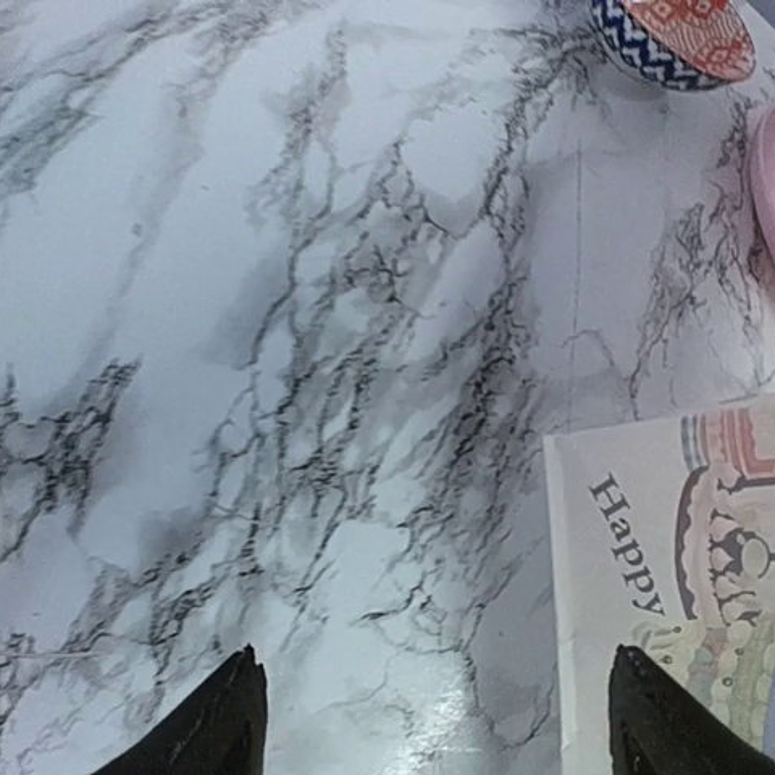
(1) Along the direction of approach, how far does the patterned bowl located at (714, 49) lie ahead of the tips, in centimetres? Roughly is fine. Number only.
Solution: 28
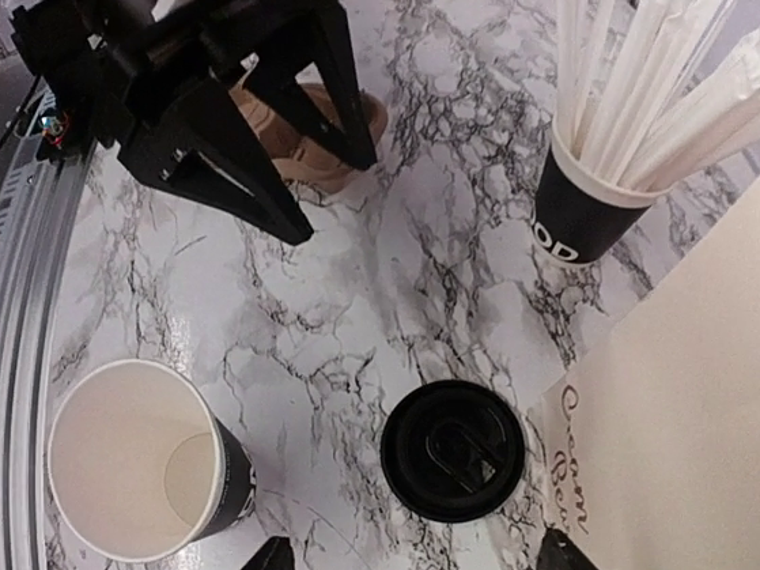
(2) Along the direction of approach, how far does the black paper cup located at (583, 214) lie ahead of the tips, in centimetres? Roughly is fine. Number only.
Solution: 21
